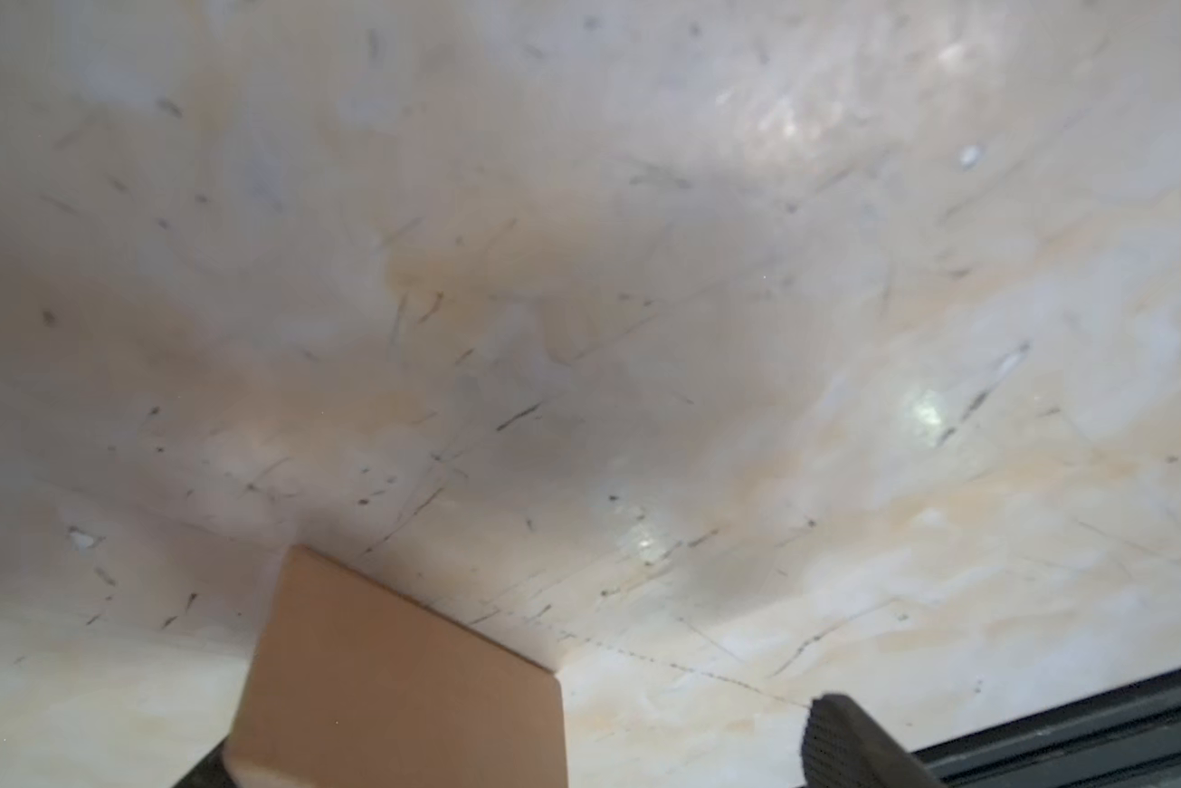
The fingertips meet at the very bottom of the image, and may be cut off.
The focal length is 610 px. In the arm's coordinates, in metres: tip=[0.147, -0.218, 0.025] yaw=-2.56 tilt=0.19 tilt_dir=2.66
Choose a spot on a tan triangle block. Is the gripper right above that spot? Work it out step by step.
Tan triangle block: at (405, 717)
Where the gripper would land: (540, 631)
Gap right in the picture ≈ -0.021 m
Gap up in the picture ≈ 0.009 m, ignoring height (the point only appears below the landing spot because of the viewpoint)
Picture right, in the arm's axes = (cos(yaw), sin(yaw)) = (cos(-2.56), sin(-2.56)) = (-0.836, -0.549)
Picture up, in the arm's axes = (-sin(yaw), cos(yaw)) = (0.549, -0.836)
Move = gap right * picture right + gap up * picture up = -0.021 * (-0.836, -0.549) + 0.009 * (0.549, -0.836) = (0.022, 0.004) m
Goal = tip + move = (0.147, -0.218) + (0.022, 0.004) = (0.169, -0.214) m
Distance to move = sqrt(0.022^2 + 0.004^2) = 0.022 m
Lined up (within 0.02 m)? 0.022 >= 0.02, so no
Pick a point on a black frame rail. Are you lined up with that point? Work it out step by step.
Black frame rail: at (1088, 729)
Where the gripper would land: (540, 631)
Gap right in the picture ≈ 0.133 m
Gap up in the picture ≈ -0.053 m
Picture right, in the arm's axes = (cos(yaw), sin(yaw)) = (cos(-2.56), sin(-2.56)) = (-0.836, -0.549)
Picture up, in the arm's axes = (-sin(yaw), cos(yaw)) = (0.549, -0.836)
Move = gap right * picture right + gap up * picture up = 0.133 * (-0.836, -0.549) + (-0.053) * (0.549, -0.836) = (-0.140, -0.029) m
Goal = tip + move = (0.147, -0.218) + (-0.140, -0.029) = (0.007, -0.247) m
Distance to move = sqrt((-0.140)^2 + (-0.029)^2) = 0.143 m
Lined up (within 0.02 m)? 0.143 >= 0.02, so no
